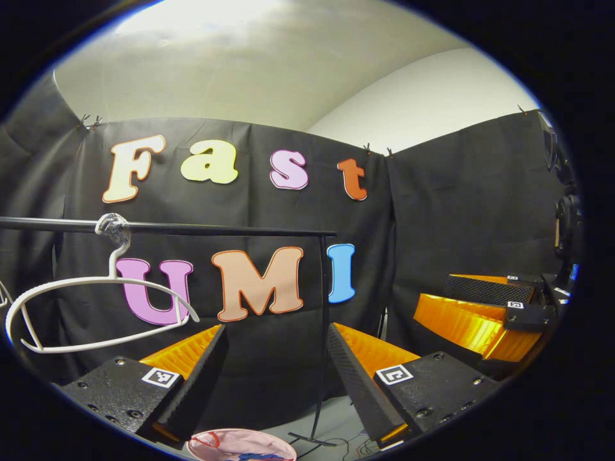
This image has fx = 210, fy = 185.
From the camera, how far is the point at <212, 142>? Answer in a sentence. The point at <212, 142> appears at a camera distance of 620 millimetres.
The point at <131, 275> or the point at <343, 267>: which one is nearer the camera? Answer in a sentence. Between the point at <131, 275> and the point at <343, 267>, the lens is nearest to the point at <131, 275>.
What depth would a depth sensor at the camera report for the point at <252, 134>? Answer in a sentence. The point at <252, 134> sits 721 millimetres from the camera.
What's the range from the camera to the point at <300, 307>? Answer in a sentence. The camera is separated from the point at <300, 307> by 706 millimetres.
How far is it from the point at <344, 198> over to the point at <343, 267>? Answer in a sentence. A string stretched from the point at <344, 198> to the point at <343, 267> would measure 351 millimetres.
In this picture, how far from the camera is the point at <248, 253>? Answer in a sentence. The range from the camera to the point at <248, 253> is 647 millimetres.
